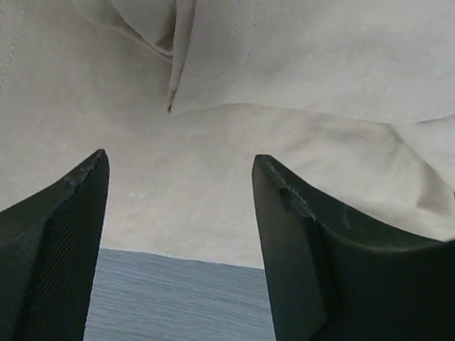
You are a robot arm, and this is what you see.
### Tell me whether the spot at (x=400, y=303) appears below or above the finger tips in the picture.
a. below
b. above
a

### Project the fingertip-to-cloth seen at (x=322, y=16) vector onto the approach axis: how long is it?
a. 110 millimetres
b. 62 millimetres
b

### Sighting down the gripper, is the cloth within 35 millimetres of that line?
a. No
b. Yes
a

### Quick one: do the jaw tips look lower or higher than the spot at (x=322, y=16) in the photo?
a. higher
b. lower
b

